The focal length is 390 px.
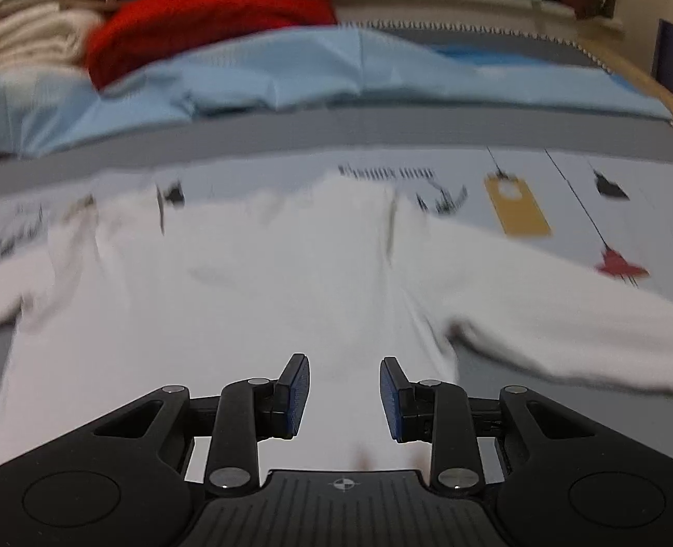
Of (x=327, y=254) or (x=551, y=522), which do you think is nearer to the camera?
(x=551, y=522)

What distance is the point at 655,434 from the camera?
0.221 m

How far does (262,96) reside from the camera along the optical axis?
0.652 m

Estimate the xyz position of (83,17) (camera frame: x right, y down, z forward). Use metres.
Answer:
(-0.627, -0.627, 0.645)

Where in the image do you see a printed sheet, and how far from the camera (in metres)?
[581, 217], 0.407 metres

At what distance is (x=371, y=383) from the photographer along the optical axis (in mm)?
289

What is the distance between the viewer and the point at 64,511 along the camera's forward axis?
4.1 centimetres

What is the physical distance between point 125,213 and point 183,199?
0.087m

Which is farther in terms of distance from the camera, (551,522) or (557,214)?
(557,214)

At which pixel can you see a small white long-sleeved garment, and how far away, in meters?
[244,290], 0.373 meters

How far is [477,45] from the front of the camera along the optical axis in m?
0.879

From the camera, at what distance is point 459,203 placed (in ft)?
1.433

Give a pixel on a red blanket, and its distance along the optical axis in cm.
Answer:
[214,14], 61.3 cm

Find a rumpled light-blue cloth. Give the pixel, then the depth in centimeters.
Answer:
(296, 78), 64.9 centimeters

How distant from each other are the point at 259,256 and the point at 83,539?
37.3 centimetres

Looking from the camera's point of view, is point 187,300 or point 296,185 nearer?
point 187,300

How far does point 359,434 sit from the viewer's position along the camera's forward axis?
0.867ft

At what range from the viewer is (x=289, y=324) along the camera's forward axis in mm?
340

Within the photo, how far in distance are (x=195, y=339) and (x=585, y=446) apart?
32.6 cm

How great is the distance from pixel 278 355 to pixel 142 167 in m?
0.450

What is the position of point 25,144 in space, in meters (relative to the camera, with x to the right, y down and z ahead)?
(-0.796, -0.329, 0.715)
